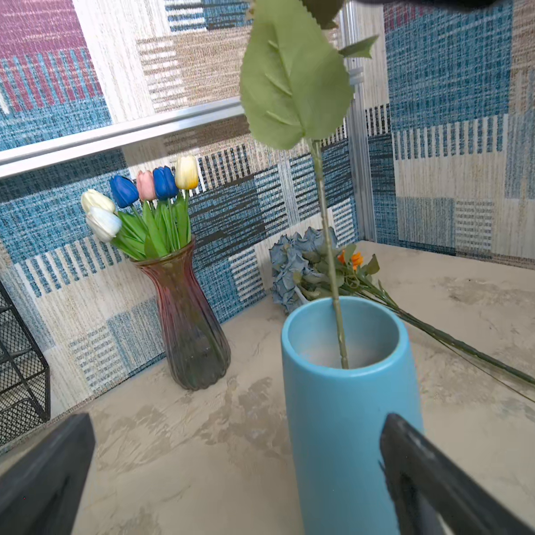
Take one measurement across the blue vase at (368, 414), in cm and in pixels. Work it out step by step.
Actual size ≈ 7.2 cm
Opposite edges: (288, 424), (420, 409)
Size in pixels = √((420 − 288)² + (424 − 409)²) = 133 px
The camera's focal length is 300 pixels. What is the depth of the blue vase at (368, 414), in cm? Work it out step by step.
Depth = focal length × actual size ÷ size in pixels = 300 × 7.2 ÷ 133 = 16.2 cm
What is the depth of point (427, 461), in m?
0.073
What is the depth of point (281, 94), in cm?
19.0
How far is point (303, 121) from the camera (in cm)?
19.6
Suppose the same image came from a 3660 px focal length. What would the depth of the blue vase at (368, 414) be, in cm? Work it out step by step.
Depth = focal length × actual size ÷ size in pixels = 3660 × 7.2 ÷ 133 = 198.1 cm
